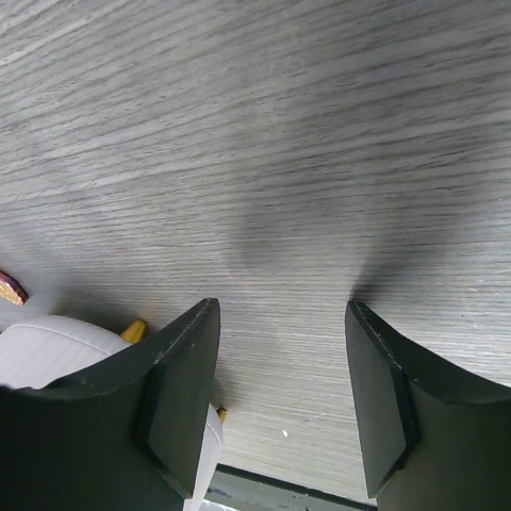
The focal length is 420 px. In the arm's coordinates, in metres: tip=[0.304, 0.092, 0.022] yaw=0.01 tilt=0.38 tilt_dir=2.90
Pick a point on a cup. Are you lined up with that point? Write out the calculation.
Cup: at (43, 345)
Spot straight below the gripper: (290, 286)
Offset right in the image ≈ -0.112 m
Offset up in the image ≈ -0.053 m
Image right, in the arm's axes = (cos(yaw), sin(yaw)) = (cos(0.01), sin(0.01)) = (1.000, 0.010)
Image up, in the arm's axes = (-sin(yaw), cos(yaw)) = (-0.010, 1.000)
Move = offset right × image right + offset up × image up = -0.112 × (1.000, 0.010) + (-0.053) × (-0.010, 1.000) = (-0.111, -0.054) m
Goal = tip + move = (0.304, 0.092) + (-0.111, -0.054) = (0.193, 0.038) m
Length of the move = √((-0.111)² + (-0.054)²) = 0.123 m
Lined up (within 0.02 m)? 0.123 ≥ 0.02, so no
